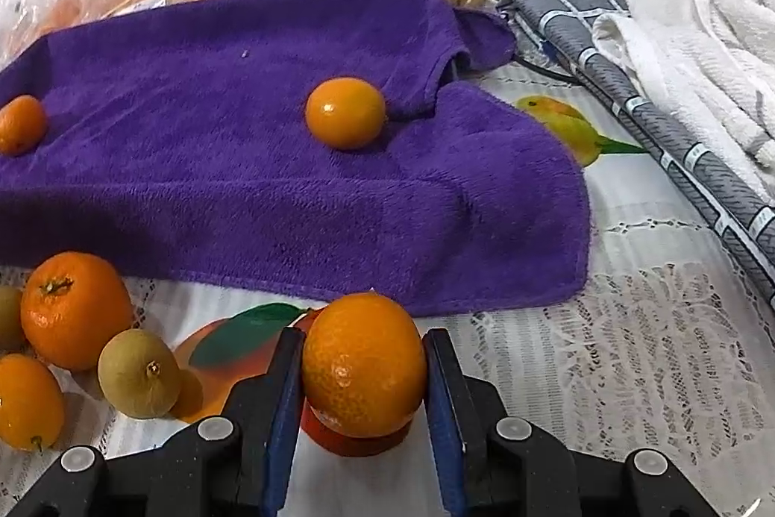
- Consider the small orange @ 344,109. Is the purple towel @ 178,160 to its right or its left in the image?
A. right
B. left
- B.
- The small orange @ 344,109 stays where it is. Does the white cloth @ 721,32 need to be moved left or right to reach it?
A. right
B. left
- B.
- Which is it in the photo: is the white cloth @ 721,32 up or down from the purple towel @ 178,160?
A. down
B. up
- B.
